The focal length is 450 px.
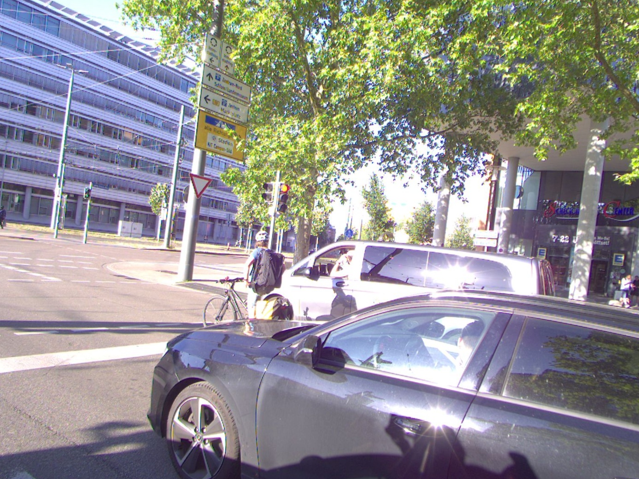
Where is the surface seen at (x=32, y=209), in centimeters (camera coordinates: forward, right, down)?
(5727, -3528, -347)

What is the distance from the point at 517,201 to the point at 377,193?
41.9 feet

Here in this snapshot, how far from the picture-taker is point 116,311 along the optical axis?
8594 mm

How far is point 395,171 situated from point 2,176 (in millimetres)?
52710

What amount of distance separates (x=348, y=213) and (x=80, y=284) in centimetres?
4374

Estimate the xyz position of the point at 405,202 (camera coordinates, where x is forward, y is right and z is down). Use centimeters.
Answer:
(4930, 947, -394)

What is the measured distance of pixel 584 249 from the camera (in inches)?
881

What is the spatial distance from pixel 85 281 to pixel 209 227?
68996mm

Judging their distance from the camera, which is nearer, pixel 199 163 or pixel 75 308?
pixel 75 308

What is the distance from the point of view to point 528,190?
39480 mm

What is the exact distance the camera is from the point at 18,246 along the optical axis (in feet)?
67.8

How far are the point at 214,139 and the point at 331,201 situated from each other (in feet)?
15.5

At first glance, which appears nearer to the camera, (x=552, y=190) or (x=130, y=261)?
(x=130, y=261)

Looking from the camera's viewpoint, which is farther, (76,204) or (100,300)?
(76,204)

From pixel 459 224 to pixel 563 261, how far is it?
55.1ft

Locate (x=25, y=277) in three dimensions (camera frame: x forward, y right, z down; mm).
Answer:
(11471, -7283, 918)

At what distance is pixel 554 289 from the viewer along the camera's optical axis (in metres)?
6.66

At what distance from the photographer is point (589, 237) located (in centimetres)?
2235

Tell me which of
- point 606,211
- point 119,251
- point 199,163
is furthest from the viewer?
point 199,163

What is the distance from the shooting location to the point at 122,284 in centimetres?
1277

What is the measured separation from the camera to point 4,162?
53499 millimetres

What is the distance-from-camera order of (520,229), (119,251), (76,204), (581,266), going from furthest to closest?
1. (76,204)
2. (520,229)
3. (119,251)
4. (581,266)

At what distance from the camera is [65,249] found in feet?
73.7
